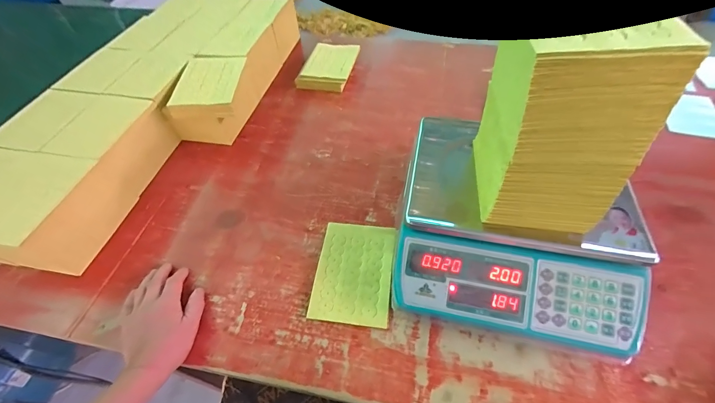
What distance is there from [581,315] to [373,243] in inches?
11.12

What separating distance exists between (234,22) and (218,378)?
3.006 ft

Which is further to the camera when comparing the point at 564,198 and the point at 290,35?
the point at 290,35

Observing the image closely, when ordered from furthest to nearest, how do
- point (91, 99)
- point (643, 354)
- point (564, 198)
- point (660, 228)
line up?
point (91, 99) > point (660, 228) > point (643, 354) > point (564, 198)

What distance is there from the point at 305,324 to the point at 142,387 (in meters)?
0.199

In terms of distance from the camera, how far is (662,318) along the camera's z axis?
424 mm

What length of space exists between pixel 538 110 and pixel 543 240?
0.594 feet

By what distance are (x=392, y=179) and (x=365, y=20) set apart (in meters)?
2.398

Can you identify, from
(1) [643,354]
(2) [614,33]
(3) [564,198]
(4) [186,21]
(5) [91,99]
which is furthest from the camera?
(4) [186,21]

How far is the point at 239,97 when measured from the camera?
2.098 feet

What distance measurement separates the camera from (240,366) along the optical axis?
42.6 centimetres

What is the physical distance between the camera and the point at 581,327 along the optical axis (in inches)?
15.15

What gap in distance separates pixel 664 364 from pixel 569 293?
148 millimetres

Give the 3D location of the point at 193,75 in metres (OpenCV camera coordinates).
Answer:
(-0.335, -0.256, 0.656)

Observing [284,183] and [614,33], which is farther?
[284,183]

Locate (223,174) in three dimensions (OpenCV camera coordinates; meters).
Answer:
(-0.263, -0.053, 0.632)

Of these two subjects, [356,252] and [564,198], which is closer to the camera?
[564,198]

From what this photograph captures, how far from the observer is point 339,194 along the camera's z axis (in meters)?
0.584

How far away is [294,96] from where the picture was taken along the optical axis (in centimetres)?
78.5

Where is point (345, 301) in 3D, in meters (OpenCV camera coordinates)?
(-0.016, 0.143, 0.460)

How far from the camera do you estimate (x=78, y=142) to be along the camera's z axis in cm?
59.5

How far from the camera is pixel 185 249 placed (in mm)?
541

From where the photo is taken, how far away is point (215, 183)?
2.041 feet
